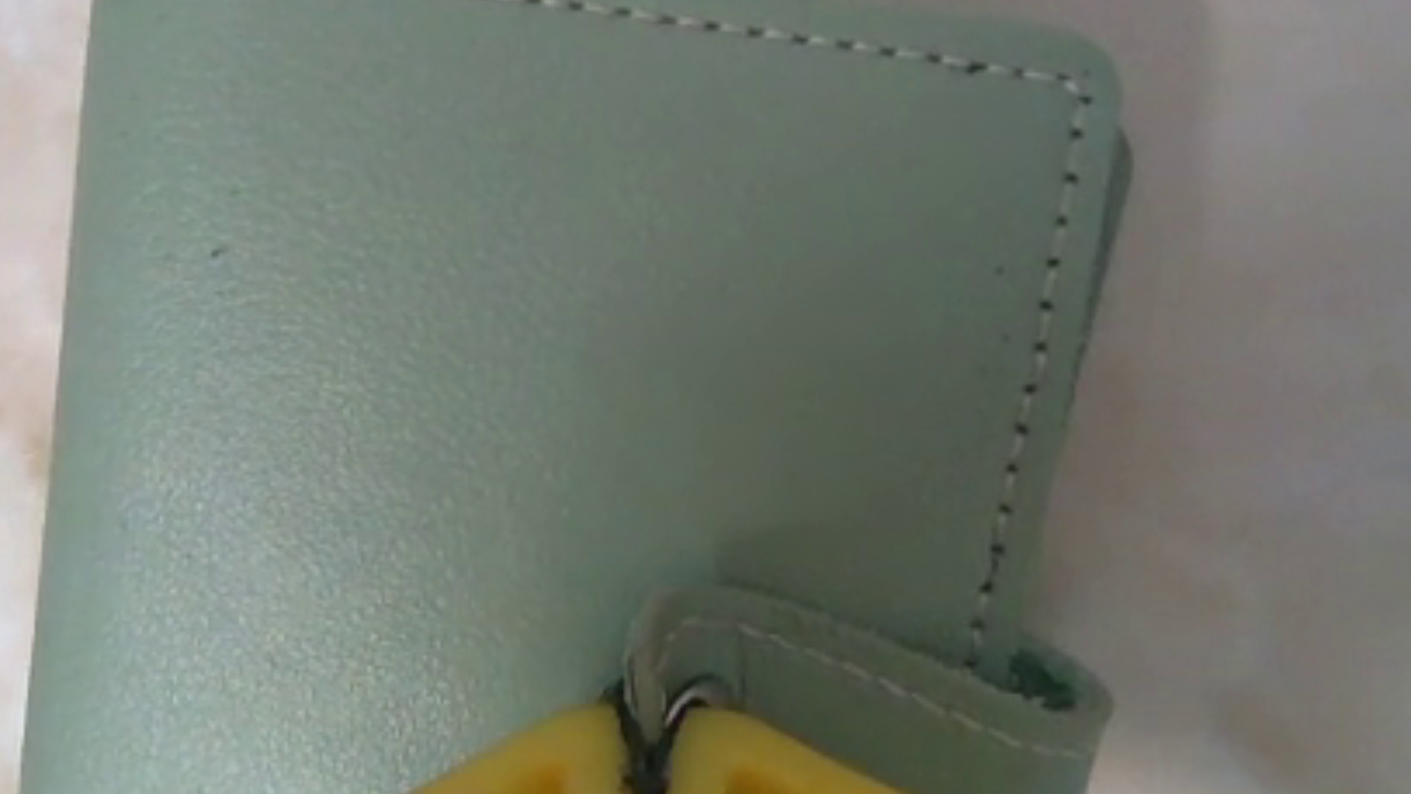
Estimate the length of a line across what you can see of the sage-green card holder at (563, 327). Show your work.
Actual size ≈ 7.3 cm
Opposite edges: (52, 477), (1029, 568)
Size in the image = √((1029 − 52)² + (568 − 477)²) = 981 px
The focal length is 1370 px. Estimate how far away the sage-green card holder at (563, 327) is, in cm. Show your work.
Depth = focal length × actual size / size in the image = 1370 × 7.3 / 981 = 10.2 cm
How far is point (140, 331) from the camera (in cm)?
9.9
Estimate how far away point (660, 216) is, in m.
0.093
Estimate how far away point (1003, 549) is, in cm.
9.5
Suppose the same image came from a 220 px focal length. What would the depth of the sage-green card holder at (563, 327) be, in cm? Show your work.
Depth = focal length × actual size / size in the image = 220 × 7.3 / 981 = 1.6 cm
